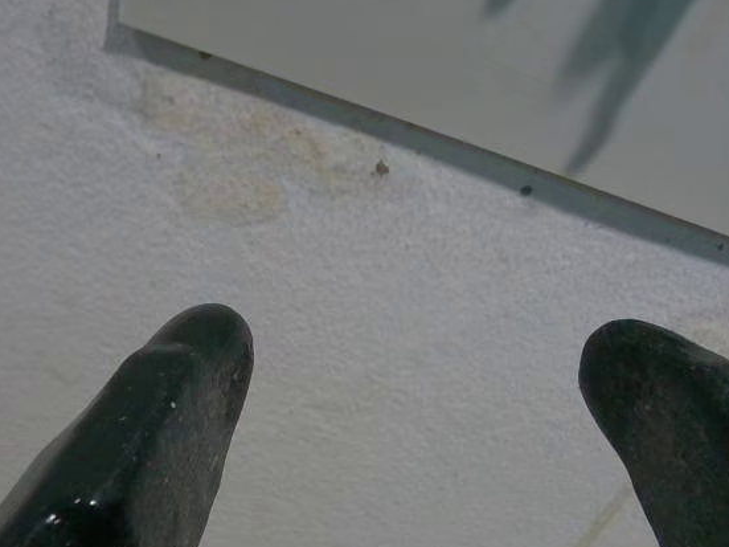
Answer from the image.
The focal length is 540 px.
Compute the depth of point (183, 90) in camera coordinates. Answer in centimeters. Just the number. 18.1
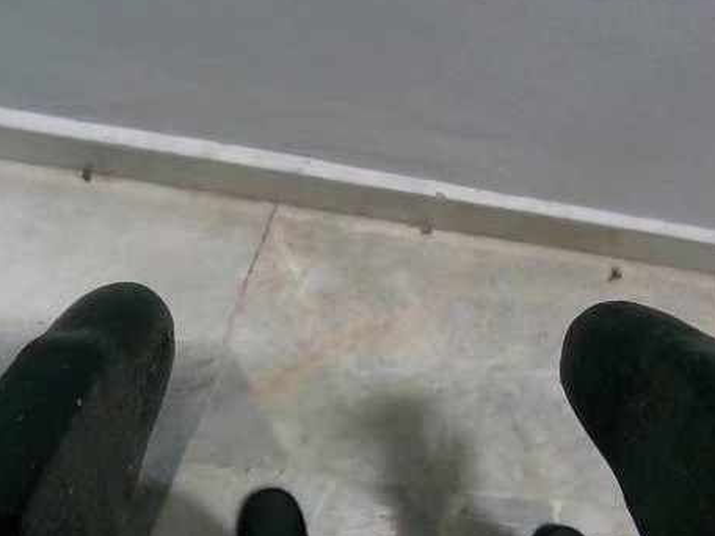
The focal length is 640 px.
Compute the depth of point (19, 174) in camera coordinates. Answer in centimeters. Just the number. 67.0
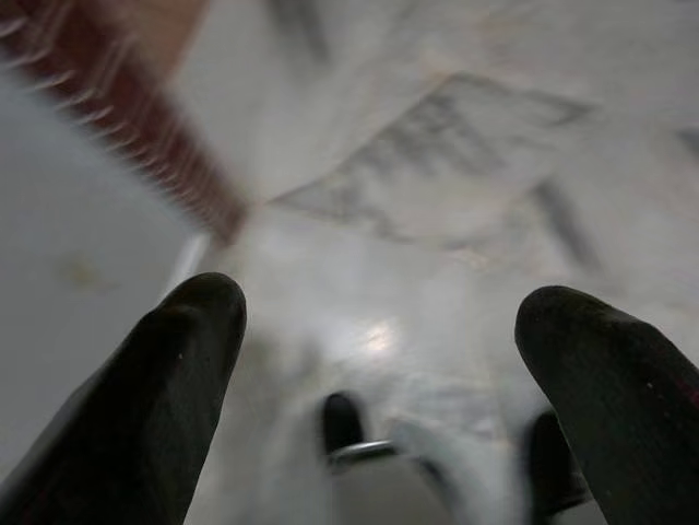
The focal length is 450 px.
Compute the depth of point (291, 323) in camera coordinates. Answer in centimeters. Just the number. 66.8
